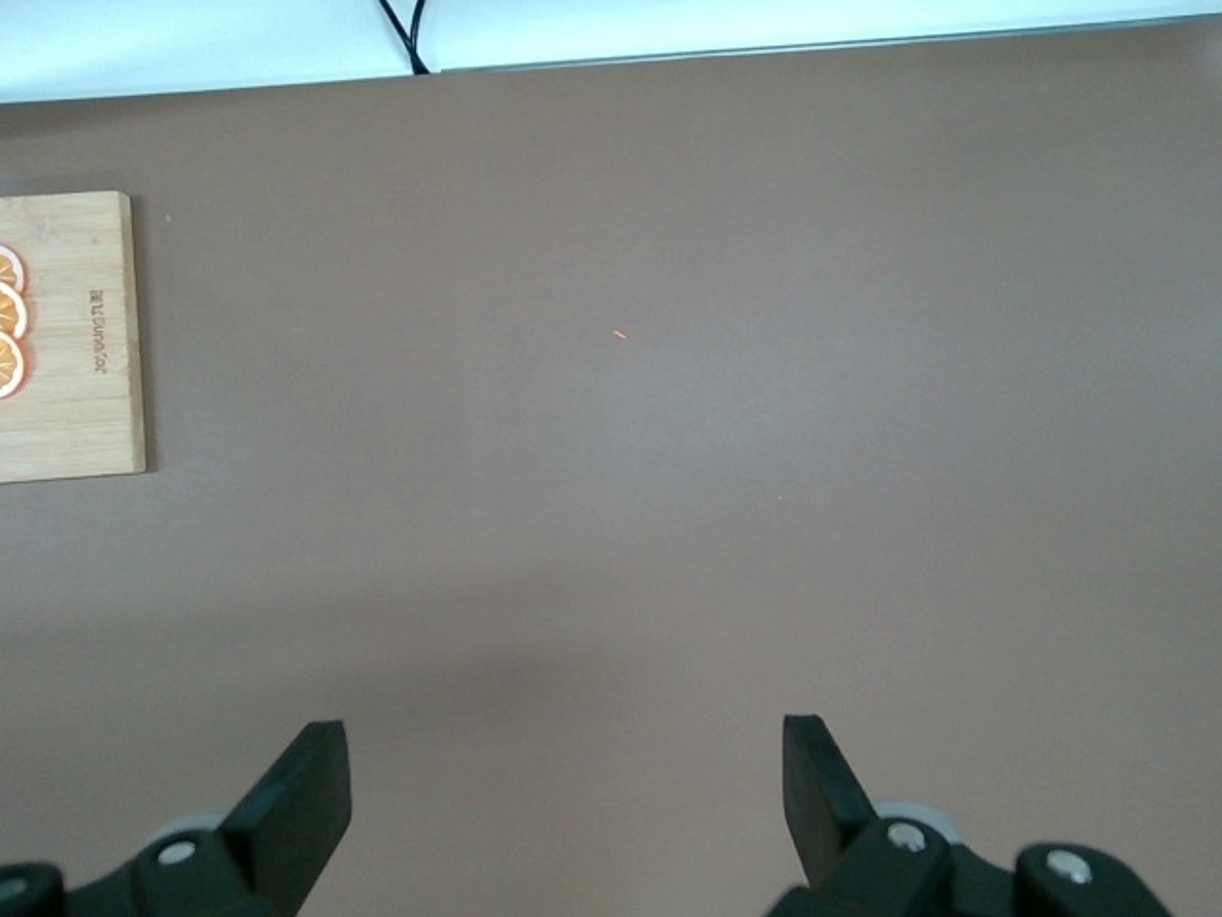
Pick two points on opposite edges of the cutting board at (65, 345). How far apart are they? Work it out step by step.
Real span ≈ 23.5 cm
Endpoints: (57, 196), (73, 476)
Apparent span = sqrt((73 - 57)^2 + (476 - 196)^2) = 280 px
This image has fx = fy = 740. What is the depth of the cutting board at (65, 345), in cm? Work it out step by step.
Distance = focal length * real span / apparent span = 740 * 23.5 / 280 = 62.1 cm
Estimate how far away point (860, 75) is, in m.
0.640
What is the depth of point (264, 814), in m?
0.114
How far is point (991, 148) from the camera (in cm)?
63.9
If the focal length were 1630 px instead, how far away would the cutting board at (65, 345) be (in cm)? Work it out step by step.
Distance = focal length * real span / apparent span = 1630 * 23.5 / 280 = 136.8 cm
